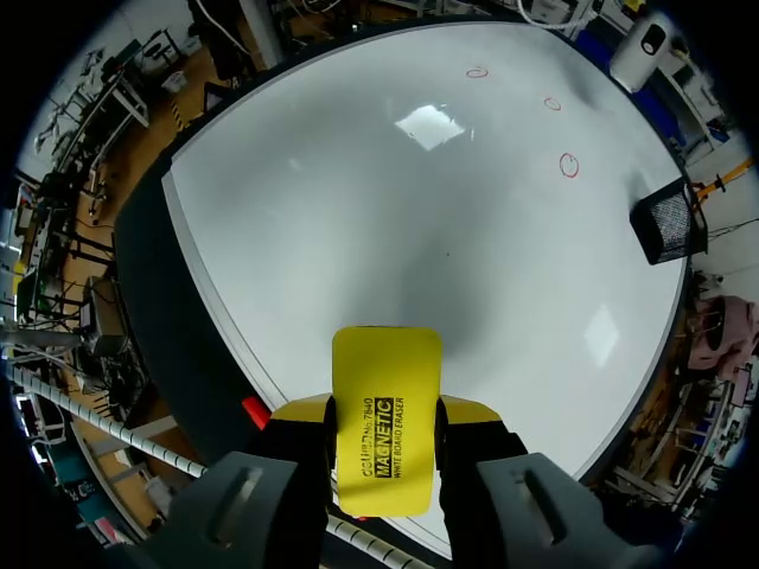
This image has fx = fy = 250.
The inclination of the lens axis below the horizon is 81 deg.
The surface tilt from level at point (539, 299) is 0 deg.
